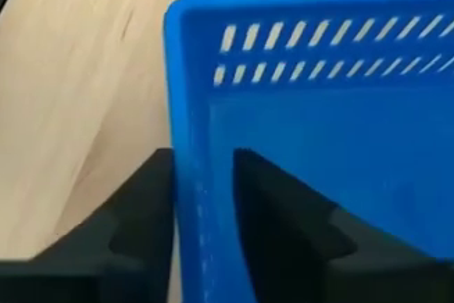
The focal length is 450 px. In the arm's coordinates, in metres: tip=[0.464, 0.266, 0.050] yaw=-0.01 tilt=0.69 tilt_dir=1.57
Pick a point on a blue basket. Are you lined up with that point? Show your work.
Blue basket: at (421, 92)
Where the gripper would land if lowered vertically: (209, 164)
Offset right in the picture: about 0.085 m
Offset up in the picture: about 0.035 m
Picture right, in the arm's axes = (cos(yaw), sin(yaw)) = (cos(-0.01), sin(-0.01)) = (1.000, -0.010)
Picture up, in the arm's axes = (-sin(yaw), cos(yaw)) = (0.010, 1.000)
Move = offset right * picture right + offset up * picture up = 0.085 * (1.000, -0.010) + 0.035 * (0.010, 1.000) = (0.085, 0.034) m
Target = tip + move = (0.464, 0.266) + (0.085, 0.034) = (0.549, 0.300) m
Length of the move = sqrt(0.085^2 + 0.034^2) = 0.092 m
Lined up (within 0.02 m)? 0.092 >= 0.02, so no
